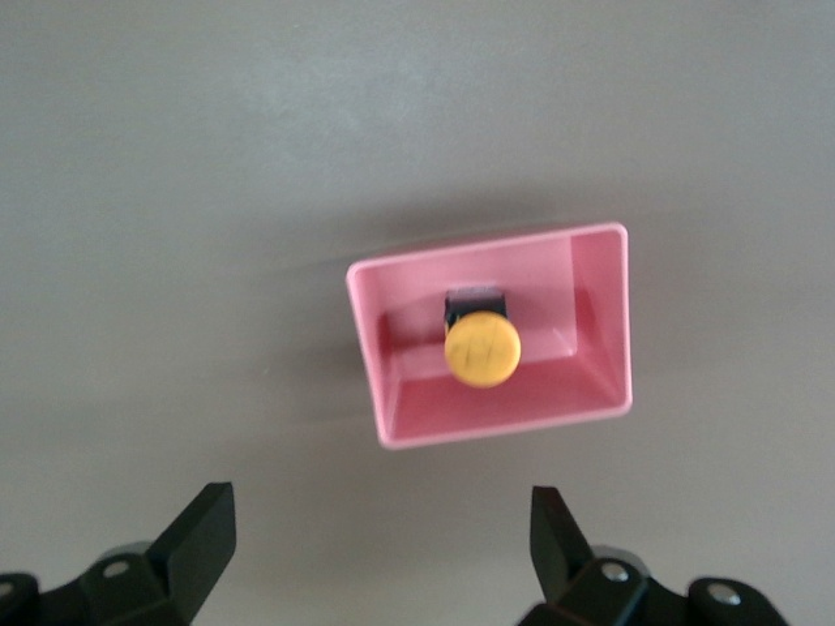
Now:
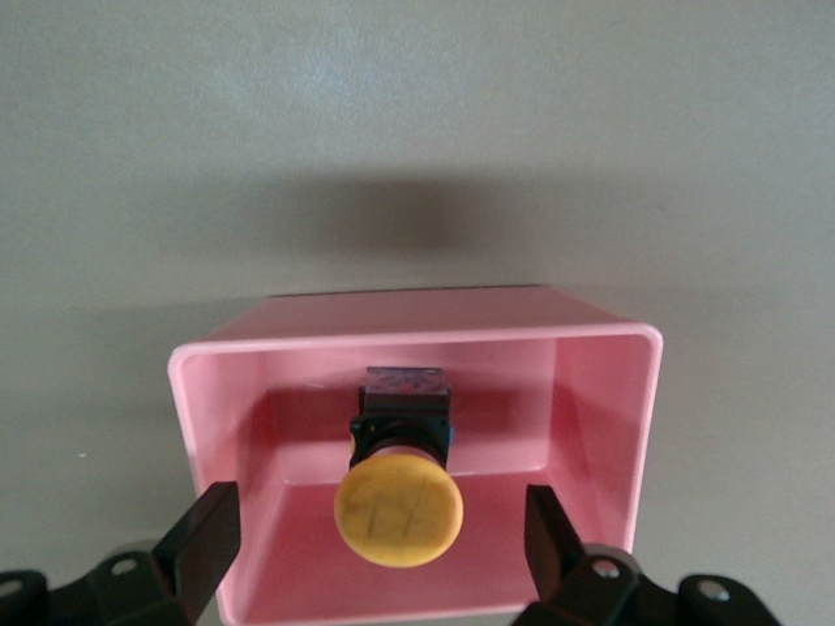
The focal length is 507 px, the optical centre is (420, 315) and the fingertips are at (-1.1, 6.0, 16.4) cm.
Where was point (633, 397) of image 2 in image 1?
[616, 276]
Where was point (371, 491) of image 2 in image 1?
[466, 335]
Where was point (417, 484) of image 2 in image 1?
[492, 328]
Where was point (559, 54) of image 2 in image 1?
[549, 70]
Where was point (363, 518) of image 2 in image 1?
[462, 353]
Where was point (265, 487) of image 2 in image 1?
[389, 374]
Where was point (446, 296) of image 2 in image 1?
[495, 232]
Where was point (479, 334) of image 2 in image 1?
[518, 239]
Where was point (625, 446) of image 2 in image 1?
[617, 309]
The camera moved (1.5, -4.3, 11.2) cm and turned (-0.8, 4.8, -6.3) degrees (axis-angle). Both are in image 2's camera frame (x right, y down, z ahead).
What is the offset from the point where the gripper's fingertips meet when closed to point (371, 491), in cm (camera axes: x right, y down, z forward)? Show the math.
Match in image 1: (466, 335)
Lens distortion: small
Corrected for the turn = (466, 335) rotated by (0.8, -4.8, 6.3) degrees = (421, 330)
Parallax in y = 330 - 491 = -161 px
Pixels from centre = 330 - 315 = 15 px
Depth = (focal length × move down - pixels from centre × move ahead) / parallax = (507 × (-4.3) - 15 × 11.2) / (-161) = (-2180.1 - 168) / (-161) = -2348.1 / (-161) = 14.6 cm
Right of the camera = (x - centre x) × depth / focal length = (371 - 420) × 14.6 / 507 = -1.4 cm
Down from the camera = (y - centre y) × depth / focal length = (491 - 315) × 14.6 / 507 = 5.1 cm
From the fingertips = (right, down, depth) - fingertips = (-1.4, 5.1, 14.6) - (-1.1, 6.0, 16.4) = (-0.3, -0.9, -1.8) cm
Between the fingers? maybe
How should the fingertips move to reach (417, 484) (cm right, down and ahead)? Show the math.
Match in image 1: (492, 328)
Lens distortion: small
Corrected for the turn = (492, 328) rotated by (0.8, -4.8, 6.3) degrees = (448, 326)
Parallax in y = 326 - 484 = -158 px
Pixels from centre = 326 - 315 = 11 px
Depth = (focal length × move down - pixels from centre × move ahead) / parallax = (507 × (-4.3) - 11 × 11.2) / (-158) = (-2180.1 - 123.2) / (-158) = -2303.3 / (-158) = 14.6 cm
Right of the camera = (x - centre x) × depth / focal length = (417 - 420) × 14.6 / 507 = -0.1 cm
Down from the camera = (y - centre y) × depth / focal length = (484 - 315) × 14.6 / 507 = 4.9 cm
From the fingertips = (right, down, depth) - fingertips = (-0.1, 4.9, 14.6) - (-1.1, 6.0, 16.4) = (1.0, -1.1, -1.8) cm
Between the fingers? maybe
